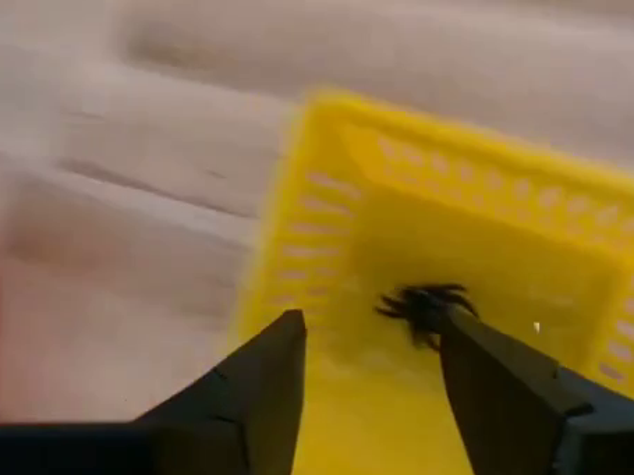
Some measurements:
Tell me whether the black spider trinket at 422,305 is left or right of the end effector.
right
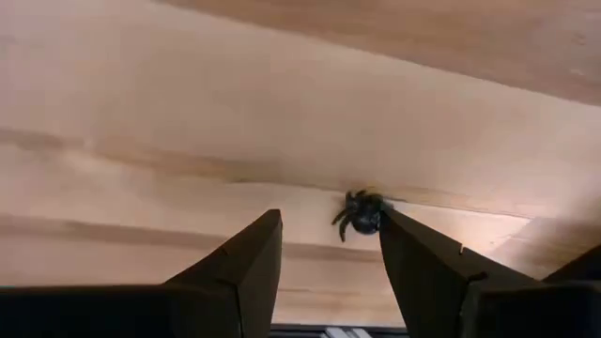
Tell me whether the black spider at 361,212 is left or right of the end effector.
right
